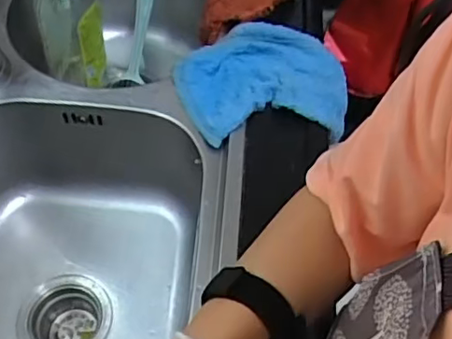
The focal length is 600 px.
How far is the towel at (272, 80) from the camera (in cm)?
67.7
